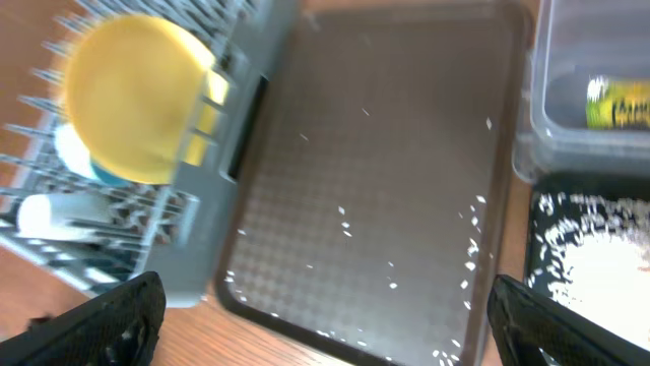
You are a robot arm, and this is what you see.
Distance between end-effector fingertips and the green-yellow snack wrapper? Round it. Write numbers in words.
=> thirty-three centimetres
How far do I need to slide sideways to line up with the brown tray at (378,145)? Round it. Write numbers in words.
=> right by six centimetres
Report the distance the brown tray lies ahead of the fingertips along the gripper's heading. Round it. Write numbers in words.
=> twenty-eight centimetres
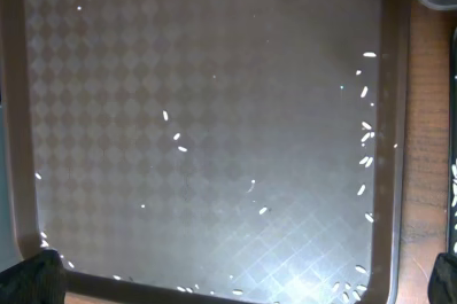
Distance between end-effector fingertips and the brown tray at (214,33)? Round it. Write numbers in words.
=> nineteen centimetres
